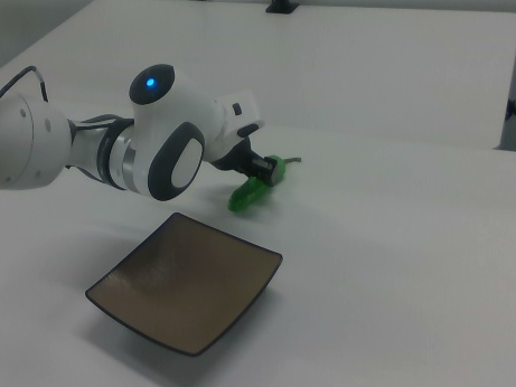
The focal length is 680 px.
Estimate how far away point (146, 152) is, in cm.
89.4
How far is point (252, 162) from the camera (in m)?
1.073
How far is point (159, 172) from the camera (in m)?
0.890
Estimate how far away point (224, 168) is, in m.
1.057
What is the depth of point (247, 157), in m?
1.059
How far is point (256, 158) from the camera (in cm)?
107.4
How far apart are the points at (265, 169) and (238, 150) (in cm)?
6.2
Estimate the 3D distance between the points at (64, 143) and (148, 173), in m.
0.179
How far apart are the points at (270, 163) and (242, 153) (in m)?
0.053
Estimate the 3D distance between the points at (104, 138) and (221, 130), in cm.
16.7
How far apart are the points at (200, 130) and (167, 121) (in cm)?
6.8
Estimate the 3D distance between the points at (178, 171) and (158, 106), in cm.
9.1
